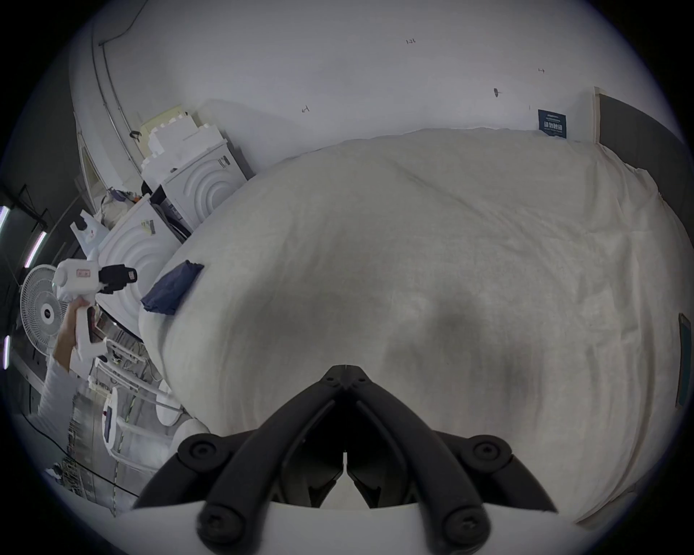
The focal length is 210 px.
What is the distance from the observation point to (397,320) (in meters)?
0.21

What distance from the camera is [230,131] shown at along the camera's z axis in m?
1.08

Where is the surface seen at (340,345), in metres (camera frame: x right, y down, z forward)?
(-0.008, 0.074, 0.216)

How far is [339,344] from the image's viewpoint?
21.7 centimetres

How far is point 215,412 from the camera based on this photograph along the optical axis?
20.3 centimetres

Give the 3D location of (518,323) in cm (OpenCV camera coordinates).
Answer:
(17.3, 4.7, 15.8)

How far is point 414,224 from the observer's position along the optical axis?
0.30 m

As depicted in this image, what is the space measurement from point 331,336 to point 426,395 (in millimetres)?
121

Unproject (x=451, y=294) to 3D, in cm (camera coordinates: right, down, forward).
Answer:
(11.5, 1.8, 20.8)

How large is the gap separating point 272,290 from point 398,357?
0.709 feet

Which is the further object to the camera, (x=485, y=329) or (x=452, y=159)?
(x=452, y=159)

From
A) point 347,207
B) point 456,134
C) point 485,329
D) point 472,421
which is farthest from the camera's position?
point 456,134

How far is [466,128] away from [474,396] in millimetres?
1065

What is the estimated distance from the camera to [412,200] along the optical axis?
1.119 feet

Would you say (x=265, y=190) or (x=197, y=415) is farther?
(x=265, y=190)

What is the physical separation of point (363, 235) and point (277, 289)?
161mm

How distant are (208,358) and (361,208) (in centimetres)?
37.9

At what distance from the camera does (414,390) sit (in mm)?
163

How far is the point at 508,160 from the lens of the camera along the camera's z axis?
1.152ft

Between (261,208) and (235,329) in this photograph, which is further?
(261,208)

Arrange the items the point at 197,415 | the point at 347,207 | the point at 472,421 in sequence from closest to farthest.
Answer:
the point at 472,421, the point at 197,415, the point at 347,207

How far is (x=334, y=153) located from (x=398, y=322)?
80.8cm

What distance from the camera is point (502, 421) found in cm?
11.3
